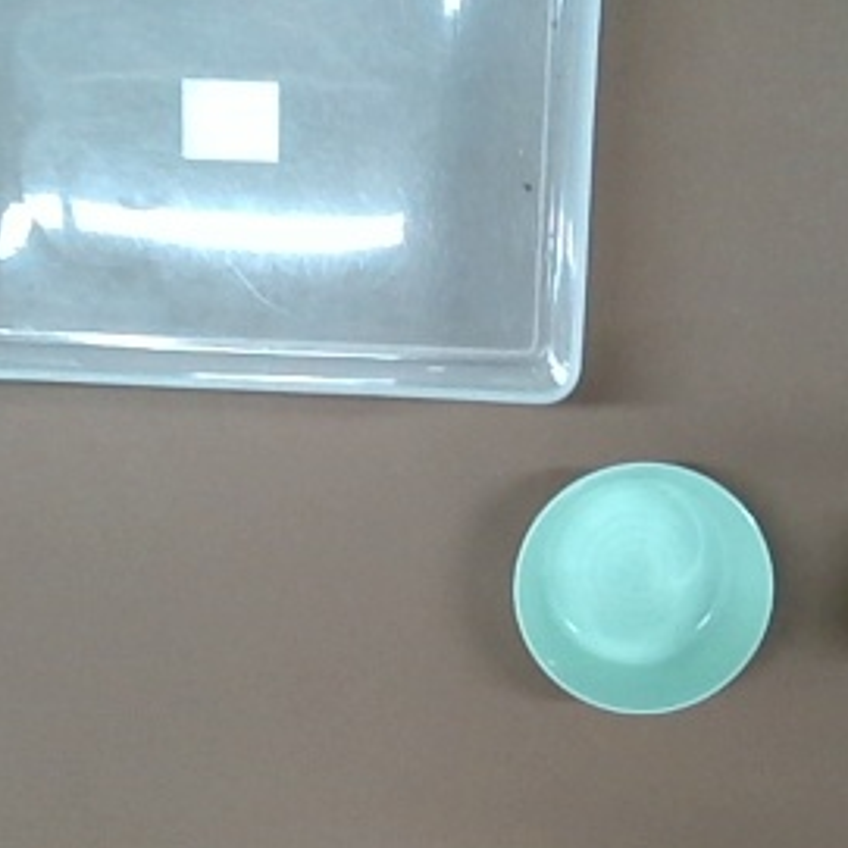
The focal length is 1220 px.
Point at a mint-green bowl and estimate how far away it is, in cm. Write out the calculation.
Location: (646, 574)
Opposite edges: (514, 588), (771, 588)
Apparent size = 771 - 514 = 257 px
Real size ~ 12.4 cm
Depth = focal length * real size / apparent size = 1220 * 12.4 / 257 = 58.9 cm
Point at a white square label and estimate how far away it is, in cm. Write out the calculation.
Location: (229, 117)
Opposite edges: (183, 120), (276, 120)
Apparent size = 276 - 183 = 93 px
Real size ~ 4.4 cm
Depth = focal length * real size / apparent size = 1220 * 4.4 / 93 = 57.7 cm
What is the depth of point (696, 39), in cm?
55.6
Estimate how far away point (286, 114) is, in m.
0.563
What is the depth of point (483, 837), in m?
0.631
